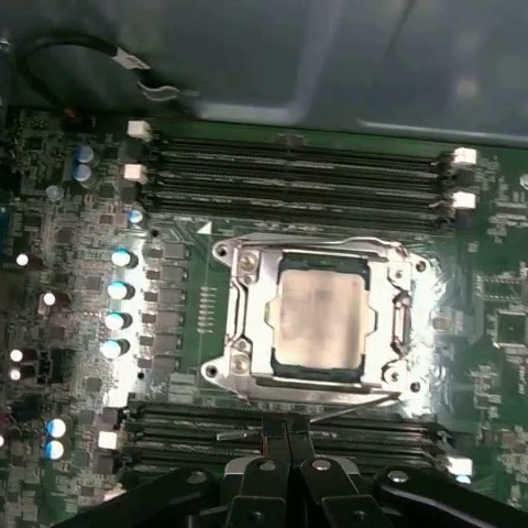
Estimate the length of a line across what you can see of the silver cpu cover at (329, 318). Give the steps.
True size ≈ 8.3 cm
Endpoints: (228, 312), (409, 324)
Size in the image = √((409 − 228)² + (324 − 312)²) = 181 px
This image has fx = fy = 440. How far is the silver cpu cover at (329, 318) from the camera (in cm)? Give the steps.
Distance = focal length × true size / size in the image = 440 × 8.3 / 181 = 20.2 cm
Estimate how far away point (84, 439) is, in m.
0.20
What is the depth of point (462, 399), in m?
0.20
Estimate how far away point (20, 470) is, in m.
0.19
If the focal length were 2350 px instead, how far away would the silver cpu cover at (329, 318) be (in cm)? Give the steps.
Distance = focal length × true size / size in the image = 2350 × 8.3 / 181 = 107.8 cm
